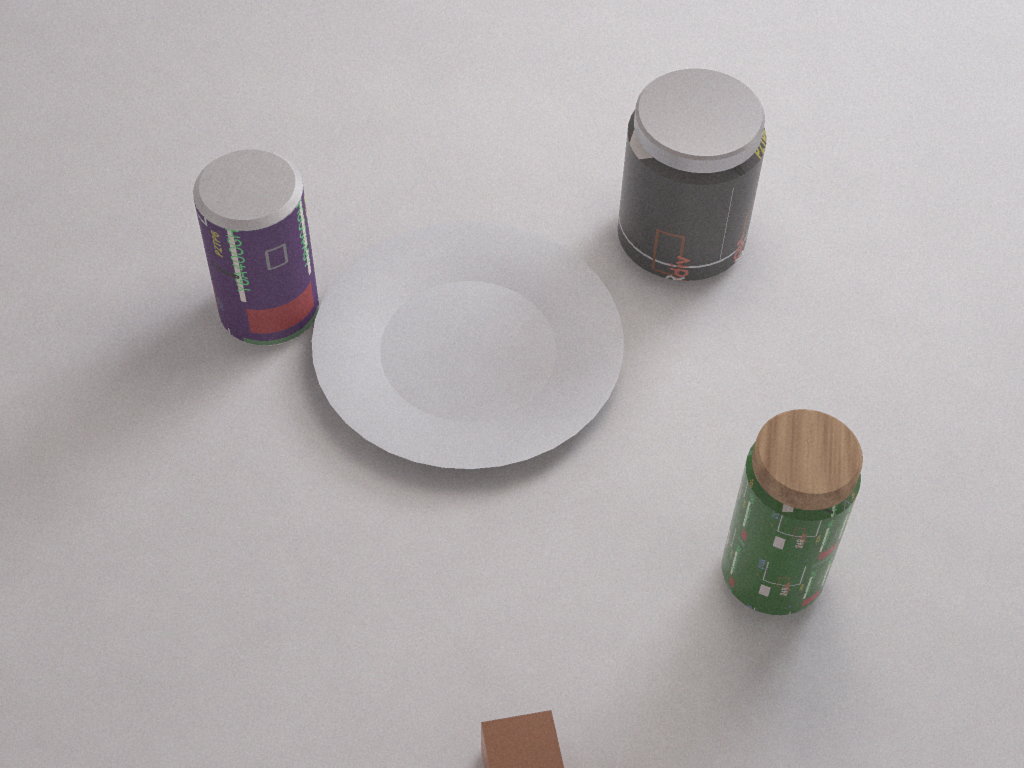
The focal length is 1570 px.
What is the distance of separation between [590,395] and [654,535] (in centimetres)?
10.1

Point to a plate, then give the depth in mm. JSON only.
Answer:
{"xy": [467, 344], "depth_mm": 1026}

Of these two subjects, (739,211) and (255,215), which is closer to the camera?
(255,215)

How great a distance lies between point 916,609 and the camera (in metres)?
0.922

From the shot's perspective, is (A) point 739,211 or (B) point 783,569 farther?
(A) point 739,211

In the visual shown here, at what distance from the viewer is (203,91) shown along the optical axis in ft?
3.826

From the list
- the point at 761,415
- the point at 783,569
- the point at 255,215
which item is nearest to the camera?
the point at 783,569

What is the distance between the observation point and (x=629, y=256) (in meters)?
1.069

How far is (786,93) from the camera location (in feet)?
3.851

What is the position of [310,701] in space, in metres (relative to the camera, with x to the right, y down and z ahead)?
(-0.113, 0.178, 0.882)

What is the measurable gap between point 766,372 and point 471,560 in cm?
23.6

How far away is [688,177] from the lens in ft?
3.221

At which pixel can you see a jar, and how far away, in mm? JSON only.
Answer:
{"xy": [791, 511], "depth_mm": 826}

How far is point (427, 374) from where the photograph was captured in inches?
39.83

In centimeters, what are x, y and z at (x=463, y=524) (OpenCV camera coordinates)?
(-2.9, 8.5, 95.1)

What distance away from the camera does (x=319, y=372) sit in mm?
997

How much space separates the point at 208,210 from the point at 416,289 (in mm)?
170

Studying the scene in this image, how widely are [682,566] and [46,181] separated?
528 mm

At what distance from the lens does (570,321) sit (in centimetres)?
103.3
